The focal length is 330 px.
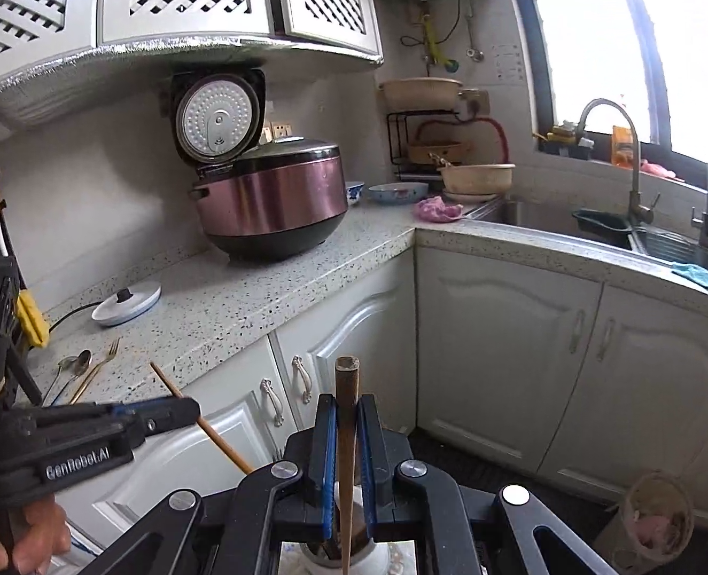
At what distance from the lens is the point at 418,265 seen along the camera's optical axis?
2.661 ft

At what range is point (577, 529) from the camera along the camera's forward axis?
1.983 ft

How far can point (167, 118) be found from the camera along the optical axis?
0.663m

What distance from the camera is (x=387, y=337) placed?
0.783 meters

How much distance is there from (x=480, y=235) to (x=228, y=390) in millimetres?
559

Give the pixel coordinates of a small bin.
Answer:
(654,522)

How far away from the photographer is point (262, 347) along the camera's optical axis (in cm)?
48.7

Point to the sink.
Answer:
(678, 247)

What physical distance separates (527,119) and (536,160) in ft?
0.497

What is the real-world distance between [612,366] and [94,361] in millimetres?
984

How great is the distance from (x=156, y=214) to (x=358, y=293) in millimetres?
543

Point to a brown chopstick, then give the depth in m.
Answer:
(347, 423), 0.113 m

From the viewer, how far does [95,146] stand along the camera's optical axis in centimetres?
54.1

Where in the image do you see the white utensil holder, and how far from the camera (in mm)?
(367, 572), 256 mm

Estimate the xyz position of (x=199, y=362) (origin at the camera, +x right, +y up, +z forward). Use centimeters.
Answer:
(-19.9, -9.4, 38.3)

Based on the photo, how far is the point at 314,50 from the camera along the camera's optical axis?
2.082ft

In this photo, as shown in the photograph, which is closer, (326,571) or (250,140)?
(326,571)

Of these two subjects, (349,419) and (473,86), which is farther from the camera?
(473,86)

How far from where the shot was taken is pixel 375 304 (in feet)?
2.354

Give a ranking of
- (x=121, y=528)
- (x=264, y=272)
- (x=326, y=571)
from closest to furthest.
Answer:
(x=326, y=571) < (x=121, y=528) < (x=264, y=272)

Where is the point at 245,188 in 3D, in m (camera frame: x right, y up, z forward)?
(-0.182, 0.173, 0.526)
